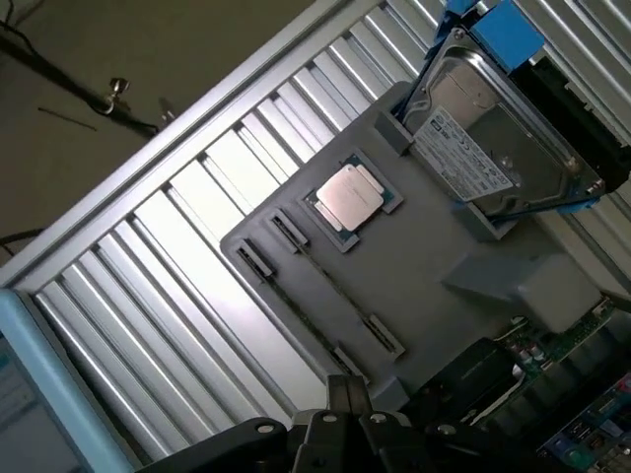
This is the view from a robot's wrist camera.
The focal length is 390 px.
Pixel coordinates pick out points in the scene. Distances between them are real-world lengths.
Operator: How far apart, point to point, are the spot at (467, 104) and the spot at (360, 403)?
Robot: 15.4cm
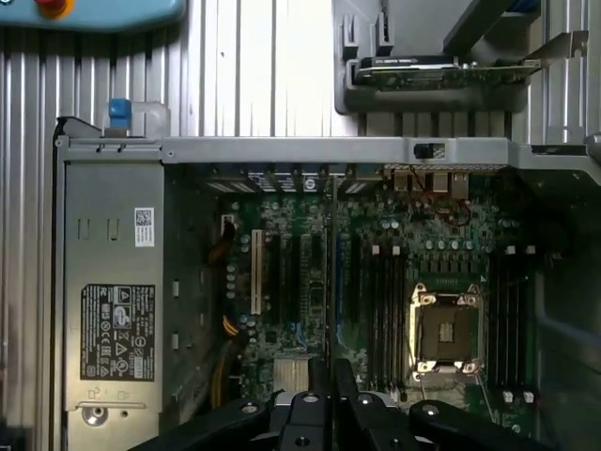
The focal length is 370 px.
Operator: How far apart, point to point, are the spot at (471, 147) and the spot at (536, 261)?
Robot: 21.6cm
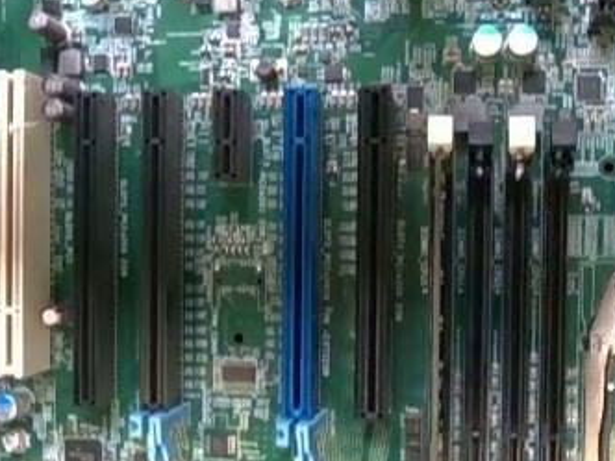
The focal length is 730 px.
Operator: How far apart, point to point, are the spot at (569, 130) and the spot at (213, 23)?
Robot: 10.6cm
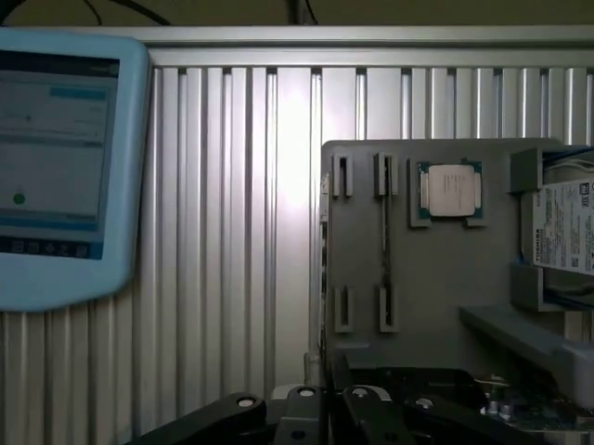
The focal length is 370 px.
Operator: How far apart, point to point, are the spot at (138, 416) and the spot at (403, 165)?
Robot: 32.4cm
